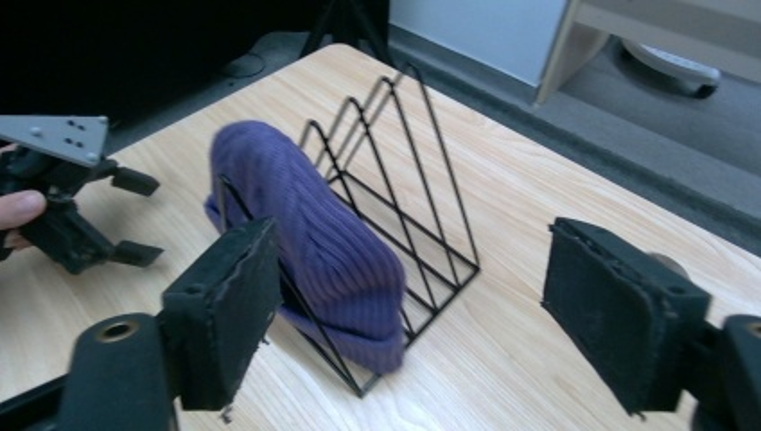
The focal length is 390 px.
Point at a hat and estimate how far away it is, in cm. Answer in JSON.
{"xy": [309, 237], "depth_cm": 21.2}
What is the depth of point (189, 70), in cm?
157.0
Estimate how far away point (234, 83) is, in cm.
167.9
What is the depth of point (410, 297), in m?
0.355
